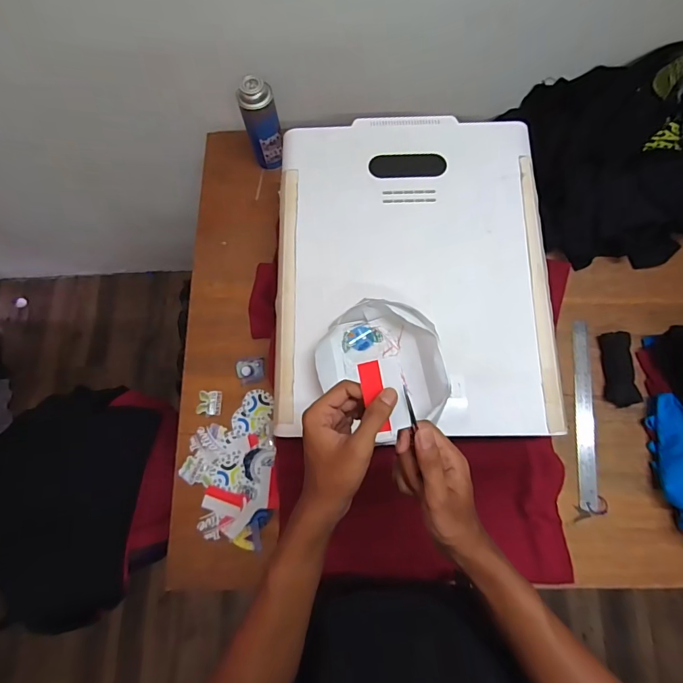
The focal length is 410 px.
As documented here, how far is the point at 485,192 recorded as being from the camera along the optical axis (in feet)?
2.102

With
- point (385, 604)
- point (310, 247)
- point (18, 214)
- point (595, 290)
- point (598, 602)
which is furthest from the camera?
point (18, 214)

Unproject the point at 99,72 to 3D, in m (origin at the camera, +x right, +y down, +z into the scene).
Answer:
(-0.732, -0.814, 1.243)

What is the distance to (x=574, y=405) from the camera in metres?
0.713

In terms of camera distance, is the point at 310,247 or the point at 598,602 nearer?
the point at 310,247

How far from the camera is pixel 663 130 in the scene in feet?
2.397

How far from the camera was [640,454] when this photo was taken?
69.3 centimetres

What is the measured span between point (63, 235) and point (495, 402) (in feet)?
5.410

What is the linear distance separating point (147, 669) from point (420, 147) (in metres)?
1.636

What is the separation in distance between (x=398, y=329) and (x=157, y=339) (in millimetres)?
1299

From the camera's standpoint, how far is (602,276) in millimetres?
767

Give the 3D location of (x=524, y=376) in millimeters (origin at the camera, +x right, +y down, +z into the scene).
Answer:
(254, 48, 570)

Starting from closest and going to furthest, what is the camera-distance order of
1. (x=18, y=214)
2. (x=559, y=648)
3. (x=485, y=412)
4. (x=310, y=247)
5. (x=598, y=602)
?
(x=559, y=648) < (x=485, y=412) < (x=310, y=247) < (x=598, y=602) < (x=18, y=214)

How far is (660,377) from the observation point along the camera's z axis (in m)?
0.709

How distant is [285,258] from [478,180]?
0.329 meters

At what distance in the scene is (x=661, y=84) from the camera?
2.352 feet

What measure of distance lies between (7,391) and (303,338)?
1.535 m

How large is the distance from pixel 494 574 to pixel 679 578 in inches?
19.96

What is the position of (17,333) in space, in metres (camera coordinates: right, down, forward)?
(-1.275, -0.033, 1.613)

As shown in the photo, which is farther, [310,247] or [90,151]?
[90,151]

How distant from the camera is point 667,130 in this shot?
0.728m

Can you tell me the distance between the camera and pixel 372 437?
0.367 meters

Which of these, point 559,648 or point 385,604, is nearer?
point 559,648
